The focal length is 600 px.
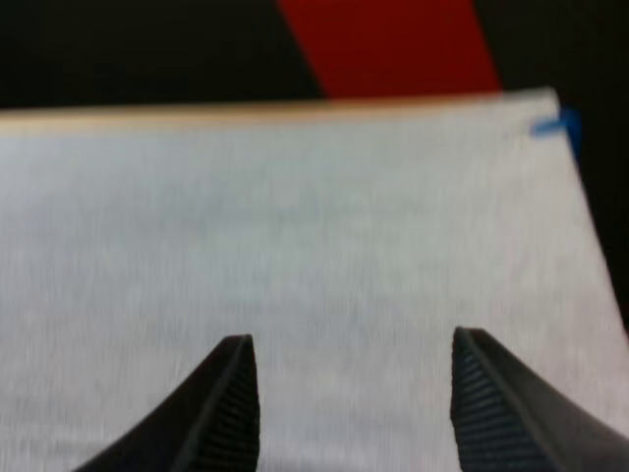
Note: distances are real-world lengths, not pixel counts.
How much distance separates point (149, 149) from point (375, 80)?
0.411 metres

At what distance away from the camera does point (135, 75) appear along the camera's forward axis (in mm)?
1095

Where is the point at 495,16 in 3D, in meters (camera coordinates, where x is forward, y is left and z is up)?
(0.898, -0.259, 0.341)

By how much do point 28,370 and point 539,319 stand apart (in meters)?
0.412

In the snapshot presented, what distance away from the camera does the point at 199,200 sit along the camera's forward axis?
0.656 meters

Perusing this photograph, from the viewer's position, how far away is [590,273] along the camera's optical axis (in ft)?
1.660

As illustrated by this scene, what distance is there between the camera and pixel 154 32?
1.038 m

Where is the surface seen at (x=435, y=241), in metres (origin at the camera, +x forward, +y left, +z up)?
(0.562, -0.107, 0.004)

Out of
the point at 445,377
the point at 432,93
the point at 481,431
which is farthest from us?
the point at 432,93

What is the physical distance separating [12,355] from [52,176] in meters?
0.288

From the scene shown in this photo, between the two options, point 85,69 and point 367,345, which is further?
point 85,69

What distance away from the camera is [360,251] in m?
0.563

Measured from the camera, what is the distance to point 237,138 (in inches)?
29.58

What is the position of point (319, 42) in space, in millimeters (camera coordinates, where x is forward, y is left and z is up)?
(969, 3, 326)

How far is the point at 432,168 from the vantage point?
653 millimetres

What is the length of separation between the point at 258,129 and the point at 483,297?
387 mm

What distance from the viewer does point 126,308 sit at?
0.536m

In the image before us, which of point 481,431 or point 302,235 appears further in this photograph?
point 302,235

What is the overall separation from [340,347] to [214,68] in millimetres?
715

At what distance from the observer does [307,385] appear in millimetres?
450

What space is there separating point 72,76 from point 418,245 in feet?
2.853

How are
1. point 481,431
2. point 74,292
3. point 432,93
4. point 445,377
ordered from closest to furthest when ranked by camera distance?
point 481,431 → point 445,377 → point 74,292 → point 432,93
